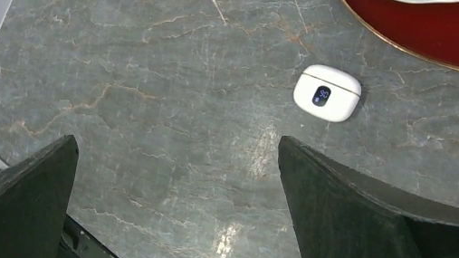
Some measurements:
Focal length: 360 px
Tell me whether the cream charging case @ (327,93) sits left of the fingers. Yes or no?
no
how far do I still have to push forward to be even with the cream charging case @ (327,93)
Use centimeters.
11.8
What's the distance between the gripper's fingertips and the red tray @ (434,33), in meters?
0.268
